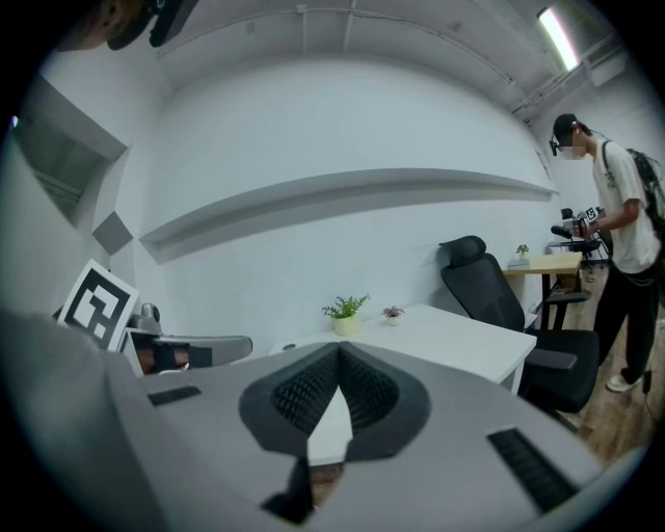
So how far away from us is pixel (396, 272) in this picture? 832 millimetres.
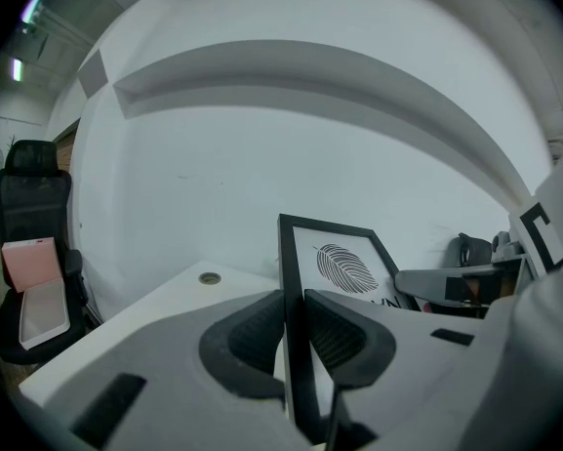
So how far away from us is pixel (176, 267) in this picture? 555 millimetres.
